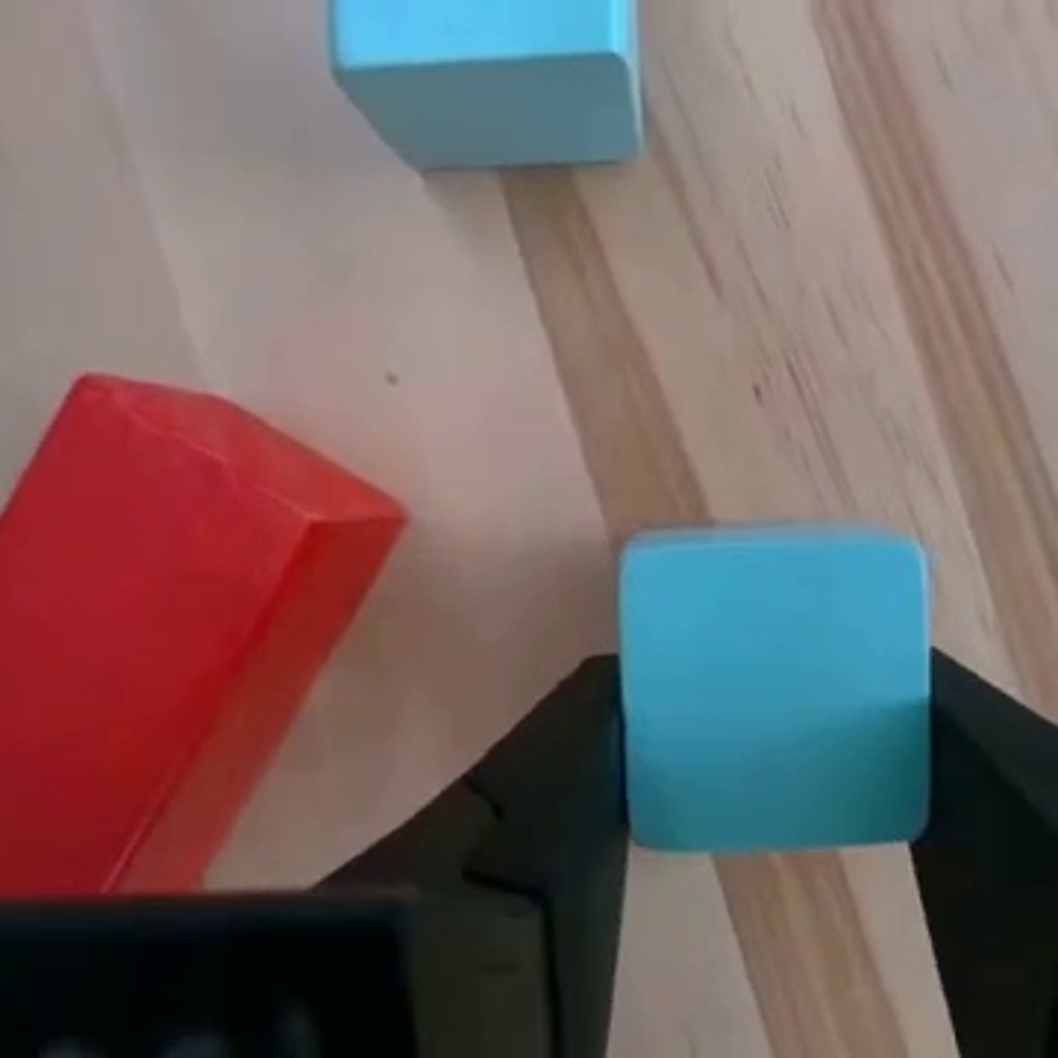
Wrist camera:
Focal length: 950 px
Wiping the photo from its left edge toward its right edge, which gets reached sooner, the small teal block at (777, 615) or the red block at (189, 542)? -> the red block
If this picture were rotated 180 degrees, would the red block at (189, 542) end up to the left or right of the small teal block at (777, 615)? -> right
